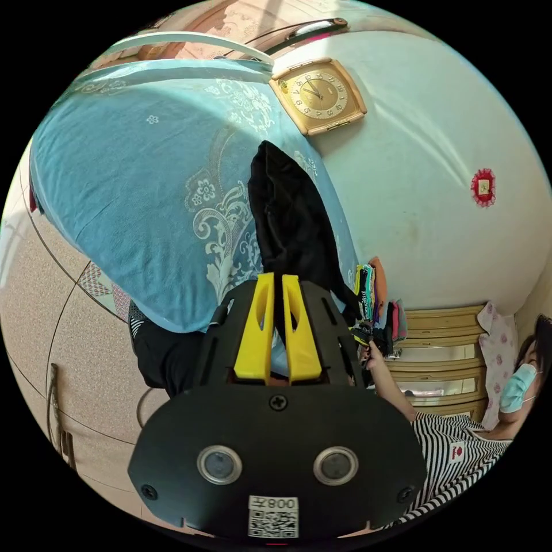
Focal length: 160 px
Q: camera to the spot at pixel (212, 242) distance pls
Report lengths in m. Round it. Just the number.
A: 0.28
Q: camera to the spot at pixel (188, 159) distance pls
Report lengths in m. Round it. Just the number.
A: 0.23
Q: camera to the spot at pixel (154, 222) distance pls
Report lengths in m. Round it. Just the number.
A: 0.19
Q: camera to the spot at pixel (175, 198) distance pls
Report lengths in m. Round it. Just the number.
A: 0.22
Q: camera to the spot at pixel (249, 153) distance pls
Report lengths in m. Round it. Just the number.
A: 0.36
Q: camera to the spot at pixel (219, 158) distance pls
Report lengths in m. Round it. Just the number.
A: 0.28
